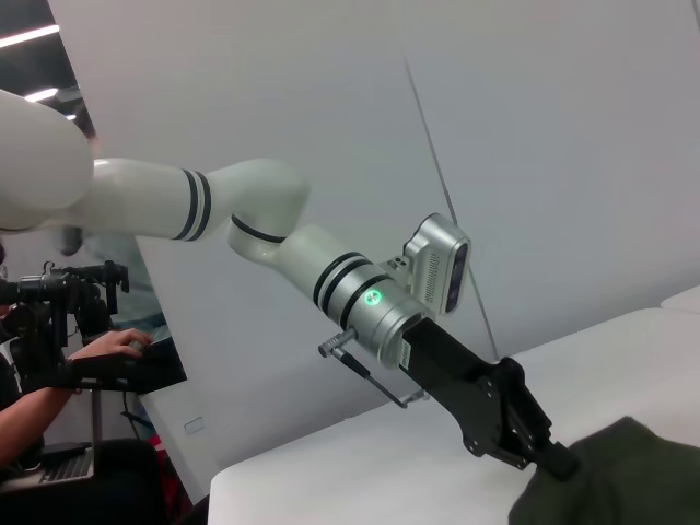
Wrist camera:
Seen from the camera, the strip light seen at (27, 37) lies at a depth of 369.4 cm.
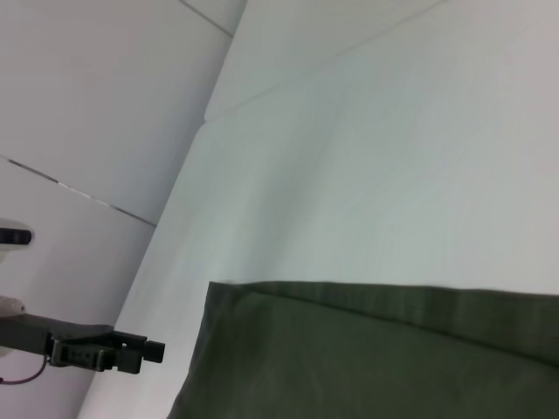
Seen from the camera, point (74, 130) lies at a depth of 93.4 cm.
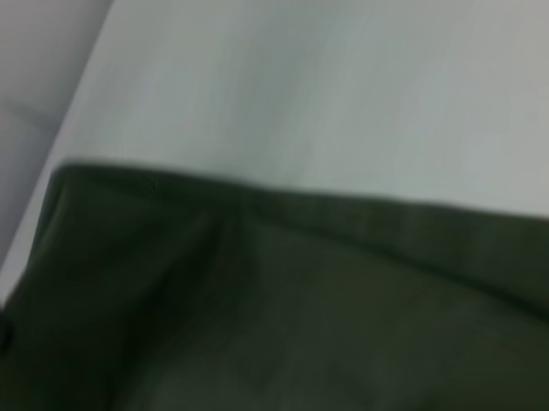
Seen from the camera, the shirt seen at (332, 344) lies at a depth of 36.8 cm.
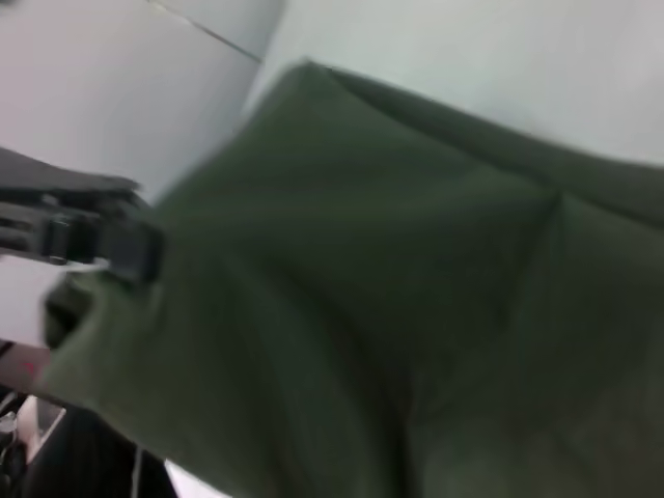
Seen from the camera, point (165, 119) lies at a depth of 75.9 cm.
